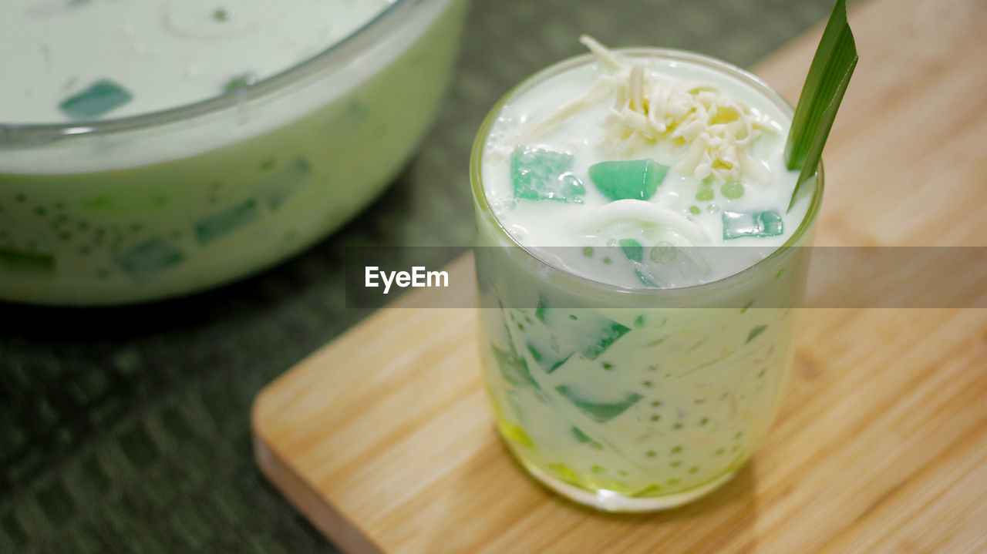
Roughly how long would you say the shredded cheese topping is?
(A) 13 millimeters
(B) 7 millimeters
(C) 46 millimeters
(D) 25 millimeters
(C) 46 millimeters
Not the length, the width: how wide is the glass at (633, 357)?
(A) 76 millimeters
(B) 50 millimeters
(A) 76 millimeters
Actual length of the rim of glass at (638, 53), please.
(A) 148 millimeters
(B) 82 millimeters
(B) 82 millimeters
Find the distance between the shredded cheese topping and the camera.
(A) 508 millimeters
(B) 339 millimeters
(B) 339 millimeters
